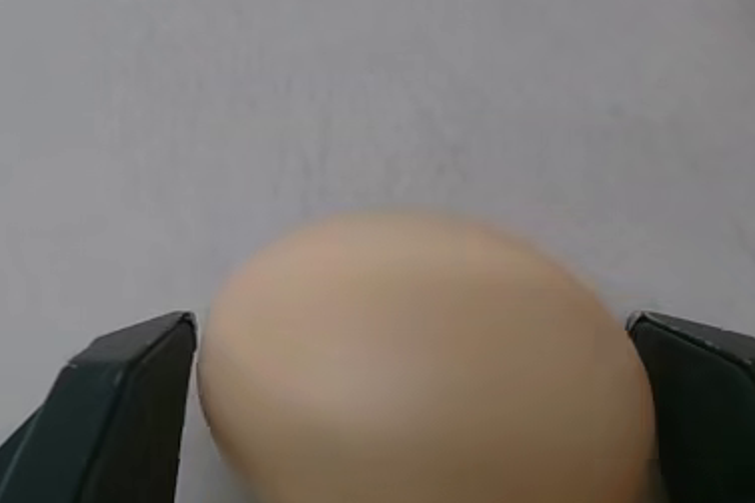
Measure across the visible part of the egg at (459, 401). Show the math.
Physical span ≈ 4.9 cm
Endpoints: (201, 401), (651, 401)
Apparent span = 651 - 201 = 450 px
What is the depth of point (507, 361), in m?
0.079
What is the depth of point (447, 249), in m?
0.087
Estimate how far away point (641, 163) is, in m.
0.116
